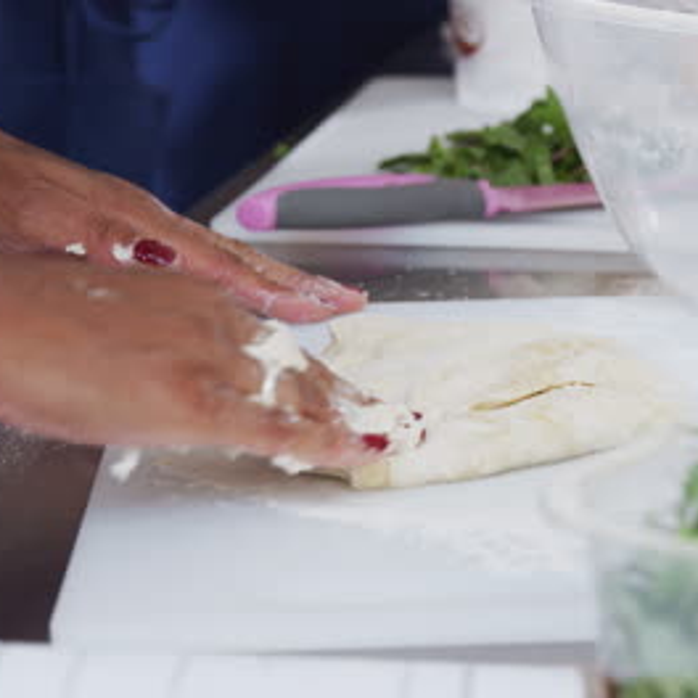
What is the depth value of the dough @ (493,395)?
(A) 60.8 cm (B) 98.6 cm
B
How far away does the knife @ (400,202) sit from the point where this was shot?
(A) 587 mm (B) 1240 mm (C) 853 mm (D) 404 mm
B
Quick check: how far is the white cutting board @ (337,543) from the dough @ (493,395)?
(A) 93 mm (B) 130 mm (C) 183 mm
B
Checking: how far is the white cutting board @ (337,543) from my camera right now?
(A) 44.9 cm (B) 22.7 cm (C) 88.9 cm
C
